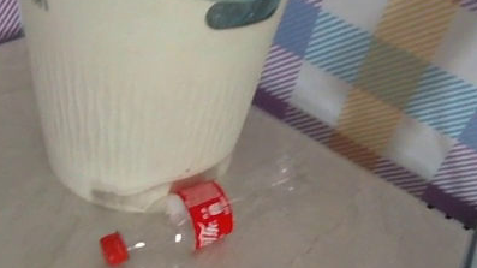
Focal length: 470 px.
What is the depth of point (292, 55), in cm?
74.8
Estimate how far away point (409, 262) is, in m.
0.585
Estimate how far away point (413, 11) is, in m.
0.631
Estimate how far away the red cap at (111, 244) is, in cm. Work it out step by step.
Real size ≈ 3.0 cm
Endpoints: (108, 234), (119, 263)
Size in pixels = √((119 − 108)² + (263 − 234)²) = 31 px
Distance from the camera = focal length × real size ÷ size in pixels = 470 × 3.0 ÷ 31 = 45.5 cm
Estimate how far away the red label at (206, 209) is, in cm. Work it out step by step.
Real size ≈ 6.2 cm
Endpoints: (198, 184), (217, 239)
Size in pixels = √((217 − 198)² + (239 − 184)²) = 58 px
Distance from the camera = focal length × real size ÷ size in pixels = 470 × 6.2 ÷ 58 = 50.2 cm
